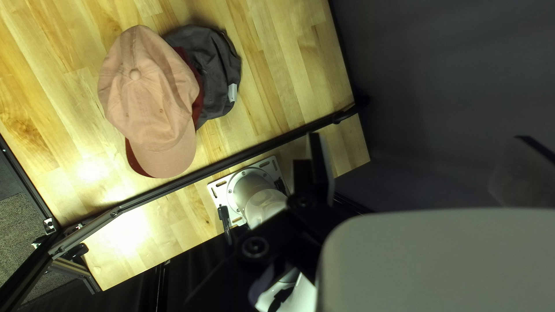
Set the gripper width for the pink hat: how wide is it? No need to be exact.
Maybe 17 cm.
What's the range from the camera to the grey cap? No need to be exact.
About 61 cm from the camera.
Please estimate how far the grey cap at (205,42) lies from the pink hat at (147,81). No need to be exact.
16 cm
